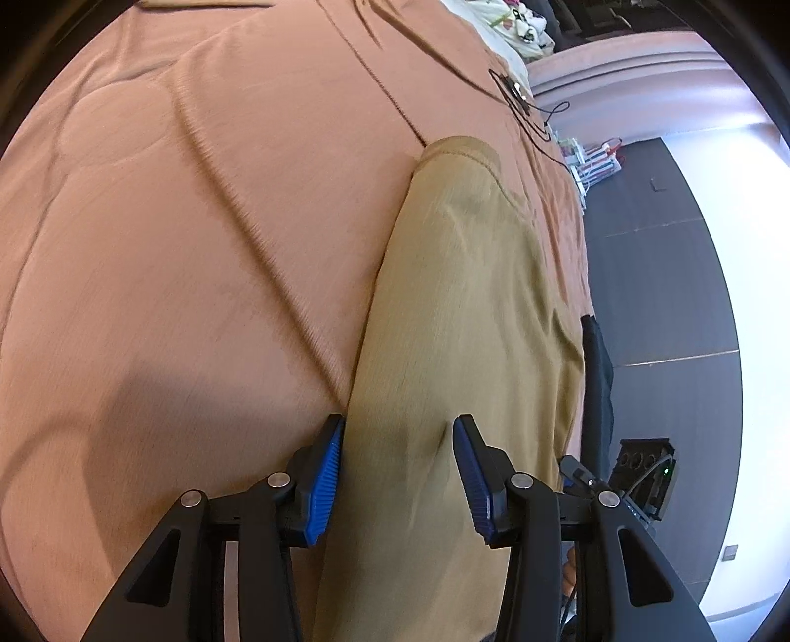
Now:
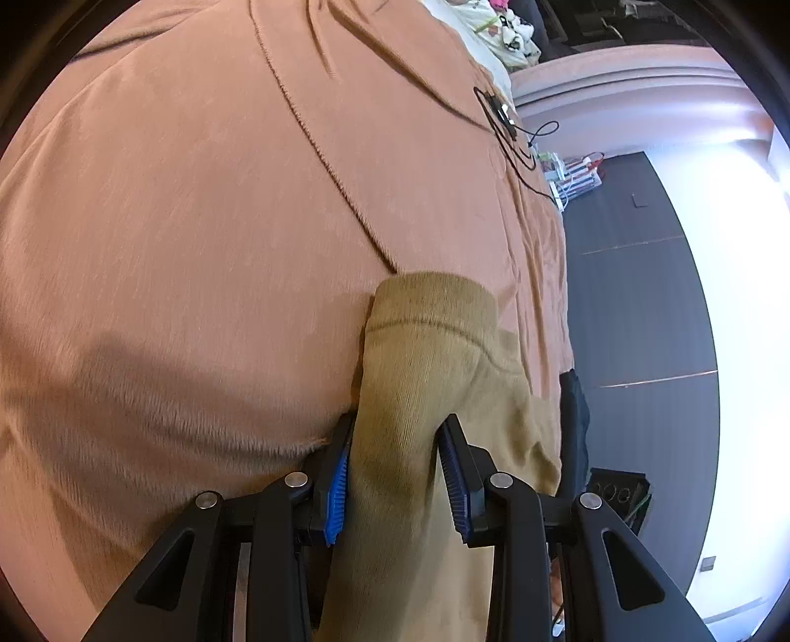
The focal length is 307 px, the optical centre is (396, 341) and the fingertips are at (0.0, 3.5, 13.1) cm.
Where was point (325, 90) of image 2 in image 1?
[379, 57]
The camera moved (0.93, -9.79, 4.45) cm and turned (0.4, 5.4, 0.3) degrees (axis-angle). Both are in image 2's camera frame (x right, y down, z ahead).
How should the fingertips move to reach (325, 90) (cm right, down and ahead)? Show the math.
Match in image 1: (379, 57)
Lens distortion: too large to triangulate
Depth by eye ≈ 14.5 cm
Right of the camera ≈ -4.6 cm
Down from the camera ≈ -16.4 cm
Offset = (right, down, depth) − fingertips = (-4.6, -16.4, 14.5) − (0.0, 3.5, 13.1) = (-4.6, -19.9, 1.4) cm
Would closing now pinch that exact spot? no
